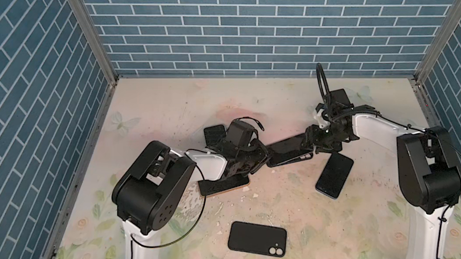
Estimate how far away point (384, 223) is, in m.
0.893
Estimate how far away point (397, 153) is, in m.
0.589
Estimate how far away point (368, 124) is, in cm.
70.8
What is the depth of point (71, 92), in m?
1.005
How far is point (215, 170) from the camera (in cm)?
70.3
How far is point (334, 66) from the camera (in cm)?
124.1
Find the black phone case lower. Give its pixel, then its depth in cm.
(245, 236), 85.4 cm
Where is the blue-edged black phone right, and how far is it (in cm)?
(330, 183), 96.7 cm
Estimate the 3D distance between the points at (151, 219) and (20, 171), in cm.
48.0
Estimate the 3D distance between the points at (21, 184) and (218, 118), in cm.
57.0
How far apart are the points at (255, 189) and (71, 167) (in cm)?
57.7
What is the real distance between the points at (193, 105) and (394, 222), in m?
0.736
